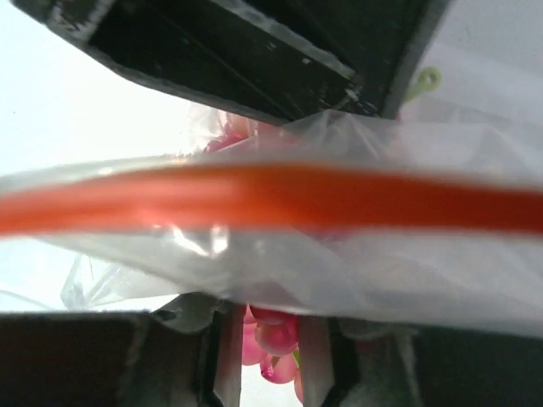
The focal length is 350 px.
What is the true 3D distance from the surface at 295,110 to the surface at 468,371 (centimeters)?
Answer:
6.7 cm or so.
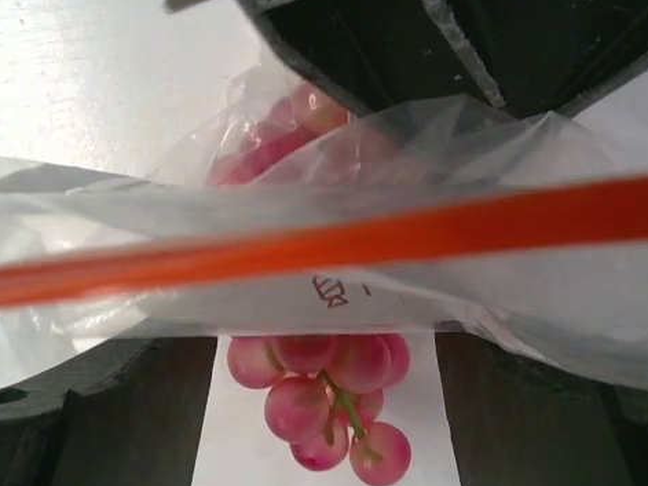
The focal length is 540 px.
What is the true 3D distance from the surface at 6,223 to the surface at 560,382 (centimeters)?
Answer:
16.1 cm or so.
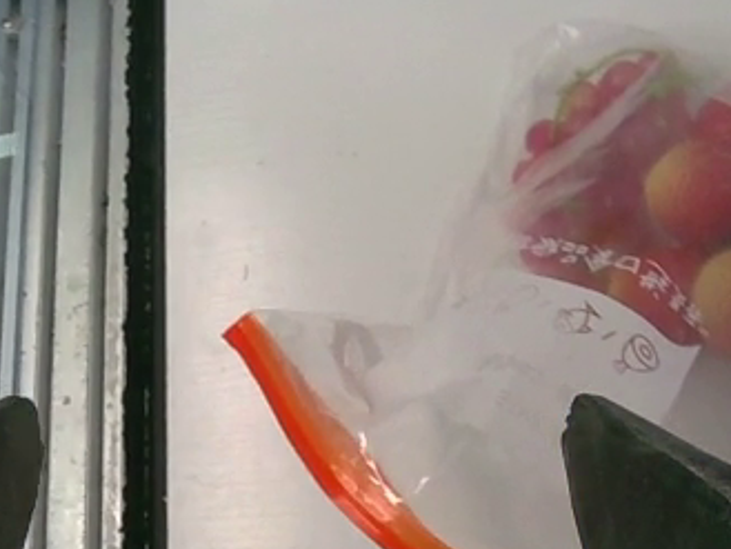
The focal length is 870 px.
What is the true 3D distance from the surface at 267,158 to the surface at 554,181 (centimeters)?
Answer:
15.4 cm or so.
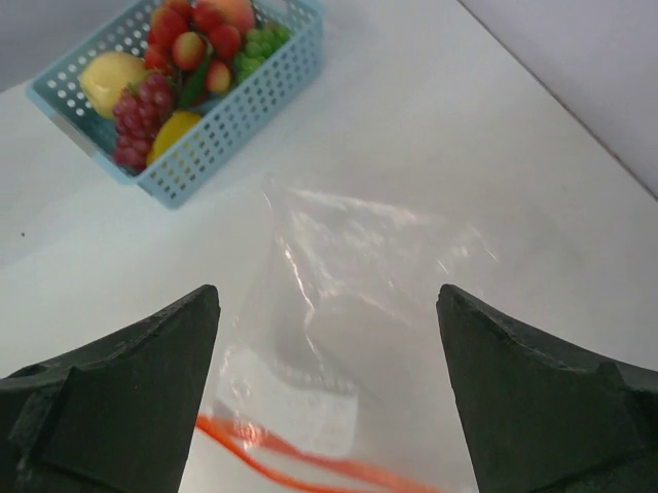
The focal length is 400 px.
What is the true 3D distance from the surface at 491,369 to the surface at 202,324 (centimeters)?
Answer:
8.6 cm or so.
